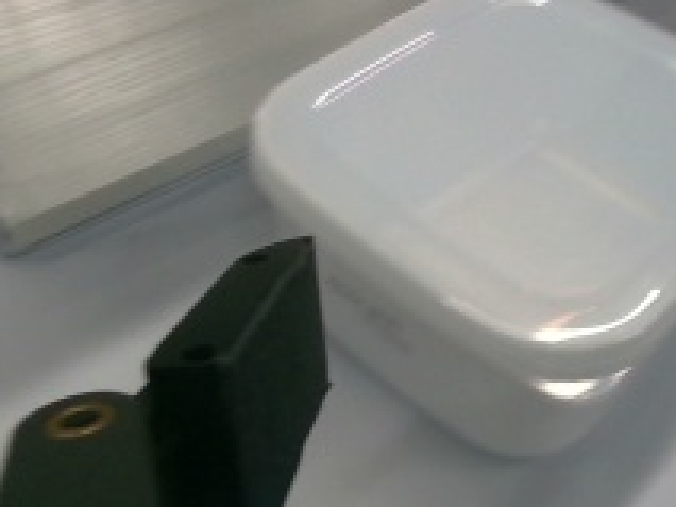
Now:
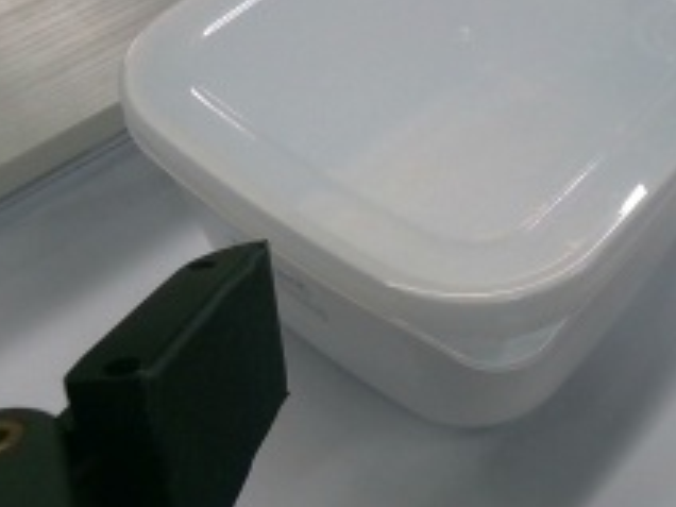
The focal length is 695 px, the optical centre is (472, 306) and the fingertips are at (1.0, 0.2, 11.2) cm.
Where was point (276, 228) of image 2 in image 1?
[362, 252]
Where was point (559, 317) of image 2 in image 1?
[614, 368]
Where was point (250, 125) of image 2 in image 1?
[361, 169]
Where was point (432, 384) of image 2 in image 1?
[487, 413]
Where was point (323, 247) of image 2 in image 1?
[401, 271]
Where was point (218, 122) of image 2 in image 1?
[334, 164]
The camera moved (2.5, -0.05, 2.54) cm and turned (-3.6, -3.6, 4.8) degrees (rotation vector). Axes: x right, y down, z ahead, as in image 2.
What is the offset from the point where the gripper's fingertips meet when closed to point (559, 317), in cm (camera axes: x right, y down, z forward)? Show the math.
Same point in image 1: (614, 368)
Lens distortion: small
Corrected for the turn = (614, 368) rotated by (3.6, 3.6, -4.8) degrees = (663, 311)
Parallax in x = 663 - 559 = 104 px
Pixels from centre = 663 - 472 = 191 px
Depth = (focal length * move right - pixels from centre * move ahead) / parallax = (695 * 2.5 - 191 * 2.54) / 104 = (1737.5 - 485.14) / 104 = 1252.36 / 104 = 12.0 cm
Right of the camera = (x - centre x) * depth / focal length = (559 - 472) * 12.0 / 695 = 1.5 cm
Down from the camera = (y - centre y) * depth / focal length = (317 - 306) * 12.0 / 695 = 0.2 cm
Offset = (right, down, depth) - fingertips = (1.5, 0.2, 12.0) - (1.0, 0.2, 11.2) = (0.5, 0.0, 0.8) cm
Between the fingers? maybe
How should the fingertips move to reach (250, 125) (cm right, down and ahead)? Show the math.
Same point in image 1: (361, 169)
Lens distortion: small
Corrected for the turn = (361, 169) rotated by (3.6, 3.6, -4.8) degrees = (391, 132)
Parallax in x = 391 - 250 = 141 px
Pixels from centre = 391 - 472 = -81 px
Depth = (focal length * move right - pixels from centre * move ahead) / parallax = (695 * 2.5 - (-81) * 2.54) / 141 = (1737.5 - (-205.74)) / 141 = 1943.24 / 141 = 13.8 cm
Right of the camera = (x - centre x) * depth / focal length = (250 - 472) * 13.8 / 695 = -4.4 cm
Down from the camera = (y - centre y) * depth / focal length = (125 - 306) * 13.8 / 695 = -3.6 cm
Offset = (right, down, depth) - fingertips = (-4.4, -3.6, 13.8) - (1.0, 0.2, 11.2) = (-5.4, -3.8, 2.6) cm
Between the fingers? no
